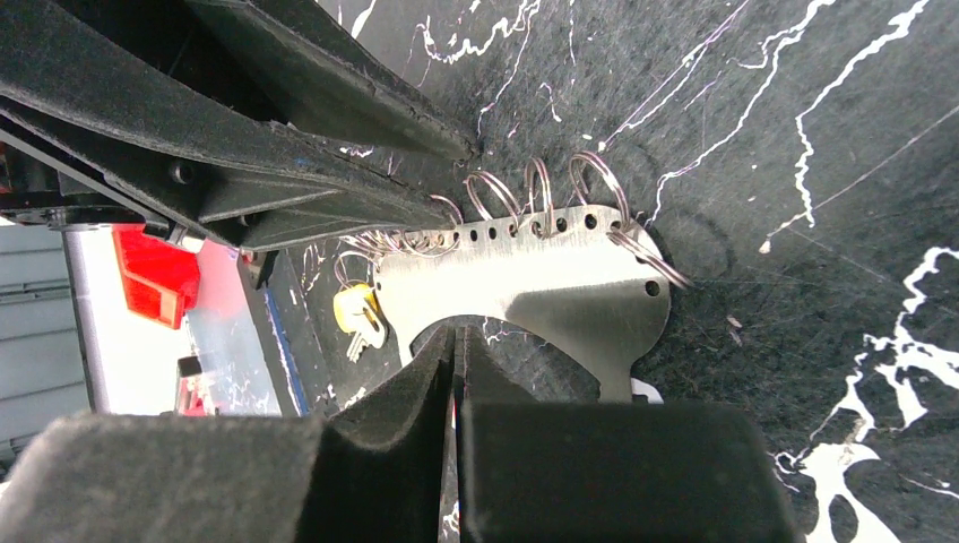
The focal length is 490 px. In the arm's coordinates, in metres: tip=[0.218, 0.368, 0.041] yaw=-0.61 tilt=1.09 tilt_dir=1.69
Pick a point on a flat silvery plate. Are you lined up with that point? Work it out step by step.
Flat silvery plate: at (544, 273)
Spot straight below the gripper: (513, 322)
Error right in the picture ≈ 0.014 m
Error up in the picture ≈ 0.018 m
Picture right, in the arm's axes = (cos(yaw), sin(yaw)) = (cos(-0.61), sin(-0.61)) = (0.820, -0.573)
Picture up, in the arm's axes = (-sin(yaw), cos(yaw)) = (0.573, 0.820)
Move = error right × picture right + error up × picture up = 0.014 × (0.820, -0.573) + 0.018 × (0.573, 0.820) = (0.022, 0.007) m
New position = tip + move = (0.218, 0.368) + (0.022, 0.007) = (0.240, 0.375) m
Length of the move = √(0.022² + 0.007²) = 0.023 m
Lined up (within 0.02 m)? 0.023 ≥ 0.02, so no
